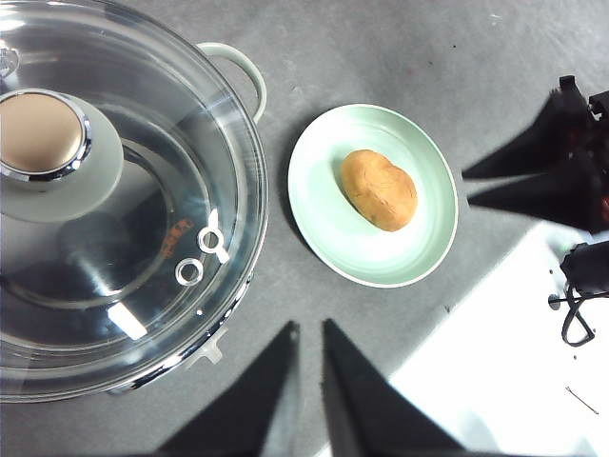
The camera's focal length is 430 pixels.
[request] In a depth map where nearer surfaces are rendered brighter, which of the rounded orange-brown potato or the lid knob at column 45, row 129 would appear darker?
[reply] the rounded orange-brown potato
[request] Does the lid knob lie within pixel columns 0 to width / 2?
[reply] yes
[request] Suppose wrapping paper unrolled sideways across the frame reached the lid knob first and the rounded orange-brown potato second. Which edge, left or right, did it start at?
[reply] left
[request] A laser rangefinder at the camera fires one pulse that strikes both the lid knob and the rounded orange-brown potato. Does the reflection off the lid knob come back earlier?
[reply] yes
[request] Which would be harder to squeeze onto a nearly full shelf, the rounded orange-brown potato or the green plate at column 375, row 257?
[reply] the green plate
